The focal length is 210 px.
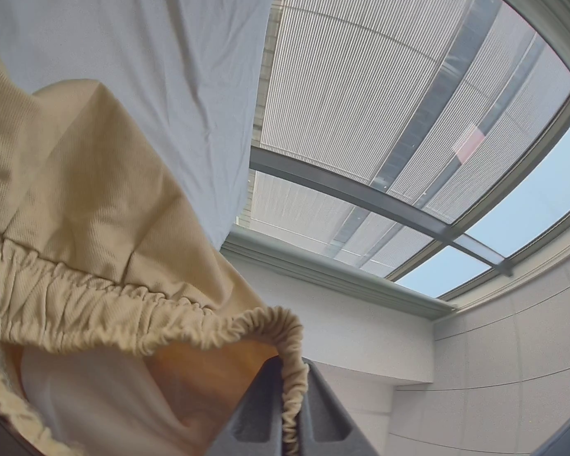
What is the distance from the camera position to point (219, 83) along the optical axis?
618mm

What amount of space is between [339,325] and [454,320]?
4.836 ft

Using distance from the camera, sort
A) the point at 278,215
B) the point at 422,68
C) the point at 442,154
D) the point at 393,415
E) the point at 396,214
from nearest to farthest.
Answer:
the point at 422,68 → the point at 442,154 → the point at 396,214 → the point at 278,215 → the point at 393,415

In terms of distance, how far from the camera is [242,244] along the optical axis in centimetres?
194.4

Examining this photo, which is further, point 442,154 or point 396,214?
point 396,214

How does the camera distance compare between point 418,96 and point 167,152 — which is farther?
point 418,96

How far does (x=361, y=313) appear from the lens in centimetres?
216.0

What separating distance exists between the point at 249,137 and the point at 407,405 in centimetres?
342.8

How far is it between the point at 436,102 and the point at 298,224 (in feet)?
4.247

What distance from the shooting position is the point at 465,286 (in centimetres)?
195.4

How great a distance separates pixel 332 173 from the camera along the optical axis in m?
1.458

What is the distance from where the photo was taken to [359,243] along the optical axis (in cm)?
179.8

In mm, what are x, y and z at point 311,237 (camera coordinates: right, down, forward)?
(235, 83, 1875)

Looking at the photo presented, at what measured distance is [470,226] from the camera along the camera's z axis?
134.0 centimetres

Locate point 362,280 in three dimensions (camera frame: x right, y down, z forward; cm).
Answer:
(75.3, 50.0, 196.2)

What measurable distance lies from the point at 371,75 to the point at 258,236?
1456mm

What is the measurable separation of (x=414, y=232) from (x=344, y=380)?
2.053 metres

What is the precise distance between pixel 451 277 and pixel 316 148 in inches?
78.61

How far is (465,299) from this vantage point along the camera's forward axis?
6.437 ft

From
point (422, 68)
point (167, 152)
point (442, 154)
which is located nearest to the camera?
point (167, 152)

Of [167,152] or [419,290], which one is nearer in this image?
[167,152]

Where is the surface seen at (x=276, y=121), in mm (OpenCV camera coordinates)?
(-51, -667, 1268)

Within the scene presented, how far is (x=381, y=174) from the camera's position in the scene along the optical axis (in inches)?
53.54
